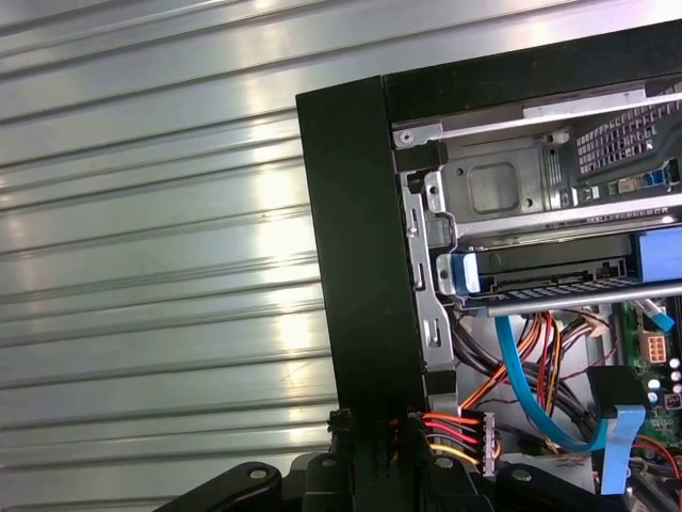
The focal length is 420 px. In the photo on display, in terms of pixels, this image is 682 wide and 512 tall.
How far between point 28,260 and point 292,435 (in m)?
0.292

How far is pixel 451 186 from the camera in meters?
0.328

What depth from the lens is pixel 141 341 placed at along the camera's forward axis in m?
0.376

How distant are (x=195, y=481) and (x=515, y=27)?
467 mm

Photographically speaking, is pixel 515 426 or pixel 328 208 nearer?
pixel 328 208

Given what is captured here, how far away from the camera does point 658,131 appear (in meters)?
0.209

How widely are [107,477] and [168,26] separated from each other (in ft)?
1.344

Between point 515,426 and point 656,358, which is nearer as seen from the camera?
point 656,358

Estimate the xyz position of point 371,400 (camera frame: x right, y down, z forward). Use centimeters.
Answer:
(1.2, 5.7, 17.2)

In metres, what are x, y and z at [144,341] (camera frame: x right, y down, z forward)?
(-0.176, 0.072, 0.376)

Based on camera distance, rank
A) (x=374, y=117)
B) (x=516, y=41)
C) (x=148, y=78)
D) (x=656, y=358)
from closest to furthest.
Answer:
(x=374, y=117), (x=656, y=358), (x=516, y=41), (x=148, y=78)

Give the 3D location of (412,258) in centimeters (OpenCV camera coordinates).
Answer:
(2.9, -0.1, 17.1)

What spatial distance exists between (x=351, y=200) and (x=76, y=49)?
35.0cm

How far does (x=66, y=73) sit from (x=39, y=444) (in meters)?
0.345

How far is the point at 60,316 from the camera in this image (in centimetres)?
38.6

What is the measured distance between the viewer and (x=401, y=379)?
0.170 m

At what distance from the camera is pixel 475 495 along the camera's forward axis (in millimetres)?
91

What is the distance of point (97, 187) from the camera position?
37.4cm

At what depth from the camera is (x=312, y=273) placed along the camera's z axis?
13.92 inches

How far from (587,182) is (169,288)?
1.120 feet

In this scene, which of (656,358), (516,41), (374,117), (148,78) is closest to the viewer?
(374,117)

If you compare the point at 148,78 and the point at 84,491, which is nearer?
the point at 148,78

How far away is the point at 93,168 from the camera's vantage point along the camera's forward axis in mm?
373
